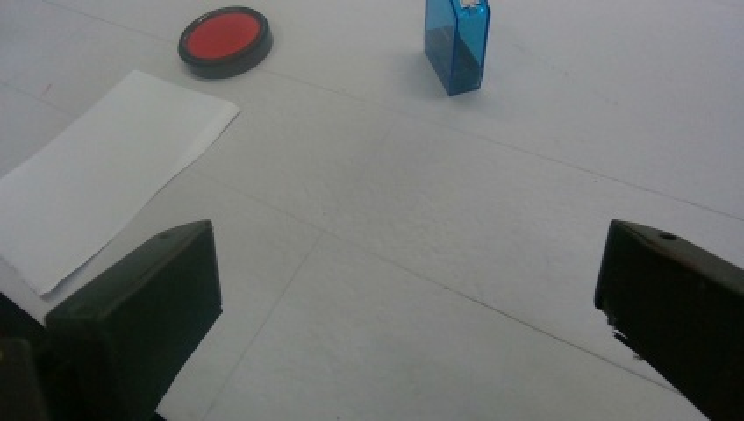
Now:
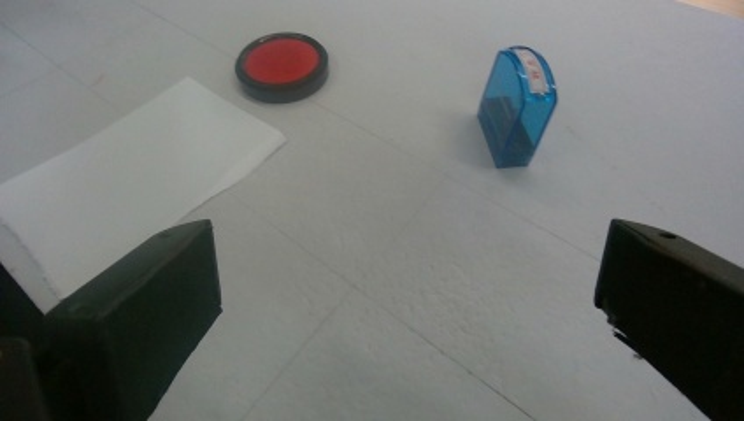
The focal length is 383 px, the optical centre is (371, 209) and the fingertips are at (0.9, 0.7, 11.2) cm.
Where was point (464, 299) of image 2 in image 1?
[432, 222]
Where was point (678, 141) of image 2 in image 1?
[625, 38]
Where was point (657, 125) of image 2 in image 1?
[602, 26]
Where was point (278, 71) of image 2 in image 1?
[221, 46]
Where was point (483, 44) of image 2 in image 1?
out of view
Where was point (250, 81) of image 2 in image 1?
[195, 61]
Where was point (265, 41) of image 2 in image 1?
[204, 20]
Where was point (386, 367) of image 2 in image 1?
[365, 298]
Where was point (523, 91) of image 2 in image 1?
[454, 7]
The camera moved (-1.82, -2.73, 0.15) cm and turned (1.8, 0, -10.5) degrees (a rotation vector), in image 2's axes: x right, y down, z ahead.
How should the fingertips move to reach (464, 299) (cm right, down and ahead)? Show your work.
Same point in image 1: (432, 222)
Lens distortion: small
Without the rotation = (432, 222) rotated by (-1.8, 0, 10.5) degrees = (428, 245)
Parallax in y = 245 − 299 = -54 px
Pixels from centre = 245 − 209 = 36 px
Depth = (focal length × move down − pixels from centre × move ahead) ÷ parallax = (383 × (-2.73) − 36 × 0.15) ÷ (-54) = (-1045.59 − 5.4) ÷ (-54) = -1050.99 ÷ (-54) = 19.5 cm
Right of the camera = (x − centre x) × depth ÷ focal length = (464 − 371) × 19.5 ÷ 383 = 4.7 cm
Down from the camera = (y − centre y) × depth ÷ focal length = (299 − 209) × 19.5 ÷ 383 = 4.6 cm
Offset = (right, down, depth) − fingertips = (4.7, 4.6, 19.5) − (0.9, 0.7, 11.2) = (3.8, 3.9, 8.3) cm
Between the fingers? no
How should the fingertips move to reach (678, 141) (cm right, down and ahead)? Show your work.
Same point in image 1: (625, 38)
Lens distortion: small
Without the rotation = (625, 38) rotated by (-1.8, 0, 10.5) degrees = (648, 100)
Parallax in y = 100 − 141 = -41 px
Pixels from centre = 100 − 209 = -109 px
Depth = (focal length × move down − pixels from centre × move ahead) ÷ parallax = (383 × (-2.73) − (-109) × 0.15) ÷ (-41) = (-1045.59 − (-16.35)) ÷ (-41) = -1029.24 ÷ (-41) = 25.1 cm
Right of the camera ≈ 20.4 cm
Down from the camera ≈ -4.6 cm
Offset = (right, down, depth) − fingertips = (20.4, -4.6, 25.1) − (0.9, 0.7, 11.2) = (19.5, -5.3, 13.9) cm
Between the fingers? no
